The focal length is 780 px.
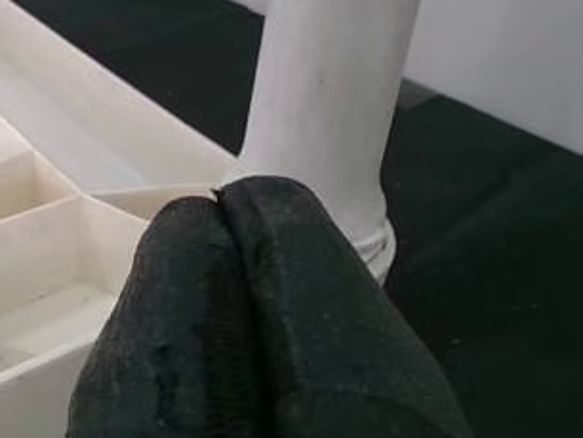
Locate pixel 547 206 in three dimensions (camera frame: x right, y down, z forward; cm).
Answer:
(11.0, -0.6, 35.9)

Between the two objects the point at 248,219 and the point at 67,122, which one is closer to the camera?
the point at 248,219

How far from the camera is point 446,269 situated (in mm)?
309

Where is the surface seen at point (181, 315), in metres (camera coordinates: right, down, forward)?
(-0.010, 0.008, 0.069)

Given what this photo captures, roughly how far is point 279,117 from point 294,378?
0.156 metres

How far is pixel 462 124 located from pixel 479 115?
17 millimetres

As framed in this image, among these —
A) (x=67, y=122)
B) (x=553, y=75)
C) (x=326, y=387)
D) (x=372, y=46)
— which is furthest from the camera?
(x=553, y=75)

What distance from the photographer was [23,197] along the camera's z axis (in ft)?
0.821

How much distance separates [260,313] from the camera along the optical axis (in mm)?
72

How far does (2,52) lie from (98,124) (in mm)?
82

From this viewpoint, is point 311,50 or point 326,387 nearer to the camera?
point 326,387

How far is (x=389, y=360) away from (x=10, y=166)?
0.206 meters

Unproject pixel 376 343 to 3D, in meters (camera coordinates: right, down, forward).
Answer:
(0.007, 0.010, 0.068)

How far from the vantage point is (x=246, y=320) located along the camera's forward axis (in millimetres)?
72

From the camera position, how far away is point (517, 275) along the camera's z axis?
0.315 meters

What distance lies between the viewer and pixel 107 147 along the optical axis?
12.59 inches

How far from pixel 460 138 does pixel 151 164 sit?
0.168 metres

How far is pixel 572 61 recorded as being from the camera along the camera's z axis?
1.320ft

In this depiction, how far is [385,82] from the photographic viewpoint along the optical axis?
0.210m

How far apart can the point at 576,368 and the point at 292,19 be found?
0.158 metres

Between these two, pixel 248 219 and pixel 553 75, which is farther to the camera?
pixel 553 75

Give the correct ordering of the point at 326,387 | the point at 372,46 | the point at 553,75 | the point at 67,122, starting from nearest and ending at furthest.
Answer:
1. the point at 326,387
2. the point at 372,46
3. the point at 67,122
4. the point at 553,75

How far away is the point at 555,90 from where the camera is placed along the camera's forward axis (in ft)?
1.356
